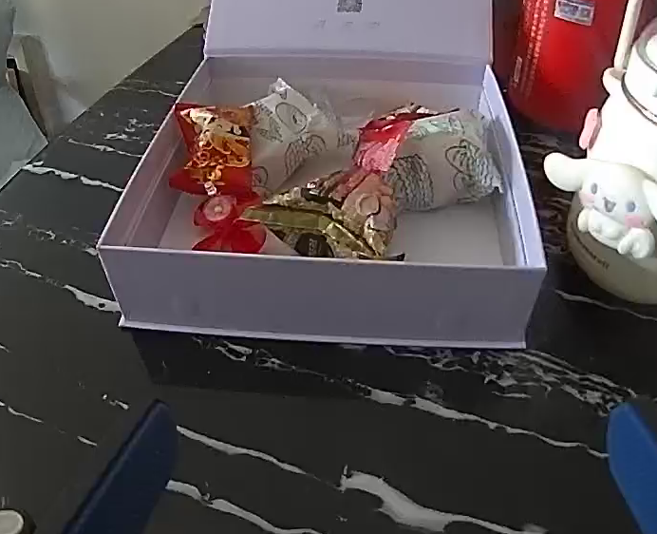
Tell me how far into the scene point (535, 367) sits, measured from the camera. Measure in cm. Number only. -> 29.3
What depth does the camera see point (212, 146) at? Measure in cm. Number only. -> 35.1
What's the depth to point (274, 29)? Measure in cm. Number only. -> 42.6
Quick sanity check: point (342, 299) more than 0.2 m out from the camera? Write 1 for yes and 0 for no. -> 1
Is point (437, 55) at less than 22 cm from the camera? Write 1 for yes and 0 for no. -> 0
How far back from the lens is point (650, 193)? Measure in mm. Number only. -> 247
